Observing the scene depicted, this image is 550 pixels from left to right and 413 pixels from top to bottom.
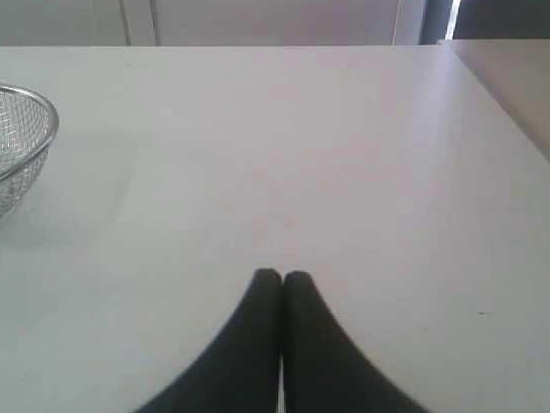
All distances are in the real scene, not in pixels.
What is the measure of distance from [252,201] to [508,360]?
21.8 cm

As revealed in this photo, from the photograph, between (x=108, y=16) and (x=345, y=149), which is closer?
(x=345, y=149)

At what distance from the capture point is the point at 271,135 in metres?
0.506

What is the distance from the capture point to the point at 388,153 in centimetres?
47.3

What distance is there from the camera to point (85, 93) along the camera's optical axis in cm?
59.6

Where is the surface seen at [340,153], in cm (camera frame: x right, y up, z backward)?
(6.4, 5.1, -47.5)

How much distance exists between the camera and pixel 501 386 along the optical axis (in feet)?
0.922

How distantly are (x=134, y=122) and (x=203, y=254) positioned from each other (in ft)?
0.754

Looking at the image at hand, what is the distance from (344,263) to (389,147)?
0.169 metres

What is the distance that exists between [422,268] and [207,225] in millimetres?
166

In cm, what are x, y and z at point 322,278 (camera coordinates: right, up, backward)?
(3.3, -5.0, -34.7)

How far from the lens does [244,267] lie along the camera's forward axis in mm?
358

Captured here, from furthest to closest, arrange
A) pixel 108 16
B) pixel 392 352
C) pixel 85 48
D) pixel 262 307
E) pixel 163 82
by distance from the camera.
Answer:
pixel 108 16, pixel 85 48, pixel 163 82, pixel 392 352, pixel 262 307

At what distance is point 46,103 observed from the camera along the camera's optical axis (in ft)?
1.354

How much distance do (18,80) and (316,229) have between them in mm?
467

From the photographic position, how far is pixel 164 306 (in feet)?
1.091

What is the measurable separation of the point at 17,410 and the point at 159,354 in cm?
7.8

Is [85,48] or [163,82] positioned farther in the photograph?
[85,48]

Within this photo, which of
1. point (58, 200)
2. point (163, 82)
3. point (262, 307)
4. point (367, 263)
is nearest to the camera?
point (262, 307)

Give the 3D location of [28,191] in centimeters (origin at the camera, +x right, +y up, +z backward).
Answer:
(-21.4, 1.3, -44.0)

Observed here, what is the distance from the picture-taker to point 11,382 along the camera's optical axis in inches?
11.56

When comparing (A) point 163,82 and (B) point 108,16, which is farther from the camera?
(B) point 108,16

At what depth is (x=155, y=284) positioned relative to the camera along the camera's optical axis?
348 mm
